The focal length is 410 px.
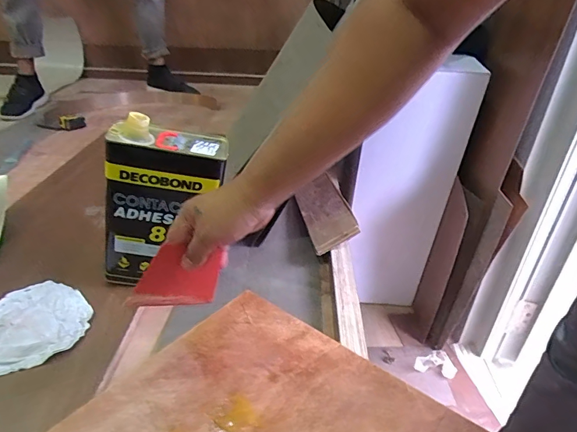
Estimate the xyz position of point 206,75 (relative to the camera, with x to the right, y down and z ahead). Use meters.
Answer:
(-0.365, -0.627, 1.820)

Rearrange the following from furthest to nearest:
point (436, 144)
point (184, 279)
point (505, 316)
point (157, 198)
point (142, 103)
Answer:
point (142, 103) → point (505, 316) → point (436, 144) → point (157, 198) → point (184, 279)

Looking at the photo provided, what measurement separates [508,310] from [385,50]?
85.2 cm

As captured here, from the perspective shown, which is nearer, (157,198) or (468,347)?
(157,198)

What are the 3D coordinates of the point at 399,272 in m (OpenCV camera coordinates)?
(0.295, 0.152, 1.097)

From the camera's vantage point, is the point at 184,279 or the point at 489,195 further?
the point at 489,195

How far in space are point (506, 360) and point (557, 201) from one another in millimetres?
478

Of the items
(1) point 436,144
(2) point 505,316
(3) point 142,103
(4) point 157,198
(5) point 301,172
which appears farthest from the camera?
(3) point 142,103

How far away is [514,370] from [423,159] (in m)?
0.633

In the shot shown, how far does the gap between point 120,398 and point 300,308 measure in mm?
305

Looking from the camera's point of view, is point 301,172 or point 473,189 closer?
point 301,172

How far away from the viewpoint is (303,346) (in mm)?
525

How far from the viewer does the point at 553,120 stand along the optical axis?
74.5cm

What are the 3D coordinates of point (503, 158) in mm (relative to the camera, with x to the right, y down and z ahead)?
(445, -120, 860)

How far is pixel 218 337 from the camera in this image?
532 millimetres

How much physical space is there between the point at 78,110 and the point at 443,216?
123.1 cm

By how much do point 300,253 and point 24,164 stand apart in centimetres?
80.2

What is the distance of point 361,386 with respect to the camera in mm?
478

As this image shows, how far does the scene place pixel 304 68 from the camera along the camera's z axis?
1179 mm

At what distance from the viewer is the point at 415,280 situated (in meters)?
1.120

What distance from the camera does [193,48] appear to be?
173.2 centimetres

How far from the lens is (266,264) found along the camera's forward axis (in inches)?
29.52

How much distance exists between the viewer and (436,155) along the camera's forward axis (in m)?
0.897
